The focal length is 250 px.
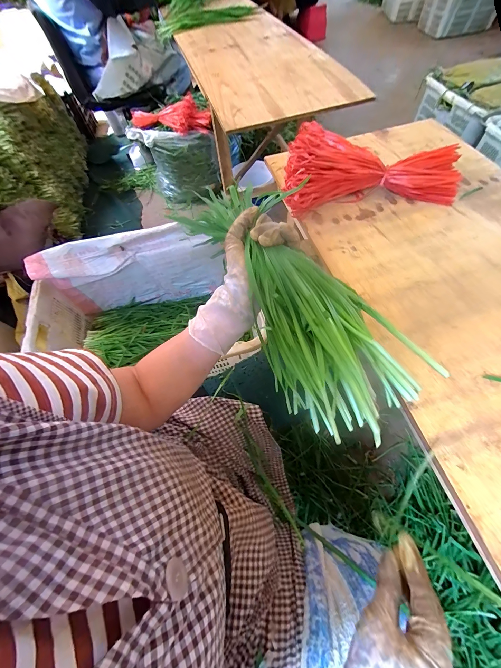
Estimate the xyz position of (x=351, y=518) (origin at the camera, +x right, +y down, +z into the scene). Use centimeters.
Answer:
(29.9, 54.6, 74.6)

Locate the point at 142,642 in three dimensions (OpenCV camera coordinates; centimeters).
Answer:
(-7.0, 19.9, 16.3)

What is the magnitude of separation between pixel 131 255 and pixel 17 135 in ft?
3.55

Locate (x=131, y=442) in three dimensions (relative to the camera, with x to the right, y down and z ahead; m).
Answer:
(-0.114, 0.105, 0.242)

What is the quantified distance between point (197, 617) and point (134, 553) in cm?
8.2

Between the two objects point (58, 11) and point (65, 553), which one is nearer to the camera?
point (65, 553)

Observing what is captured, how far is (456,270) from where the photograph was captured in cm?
42.1

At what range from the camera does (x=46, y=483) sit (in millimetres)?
173

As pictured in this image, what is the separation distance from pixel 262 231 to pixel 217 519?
1.090ft

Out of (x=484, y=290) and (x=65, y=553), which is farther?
(x=484, y=290)

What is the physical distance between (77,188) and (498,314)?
6.862 ft

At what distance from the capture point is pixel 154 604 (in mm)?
173

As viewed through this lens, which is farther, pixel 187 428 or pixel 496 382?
pixel 187 428

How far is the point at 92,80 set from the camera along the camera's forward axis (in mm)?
1359

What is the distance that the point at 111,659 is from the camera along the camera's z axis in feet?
0.49

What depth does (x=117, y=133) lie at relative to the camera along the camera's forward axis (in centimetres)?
201.5

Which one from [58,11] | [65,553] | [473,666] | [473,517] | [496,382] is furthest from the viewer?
[58,11]

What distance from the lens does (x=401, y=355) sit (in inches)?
14.12

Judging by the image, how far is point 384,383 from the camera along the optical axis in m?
0.26

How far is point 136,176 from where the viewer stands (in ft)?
5.49

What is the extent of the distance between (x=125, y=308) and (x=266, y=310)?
34.68 inches

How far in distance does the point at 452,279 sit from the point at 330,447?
64.7 cm

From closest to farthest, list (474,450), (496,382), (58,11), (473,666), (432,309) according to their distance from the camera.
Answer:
1. (474,450)
2. (496,382)
3. (432,309)
4. (473,666)
5. (58,11)
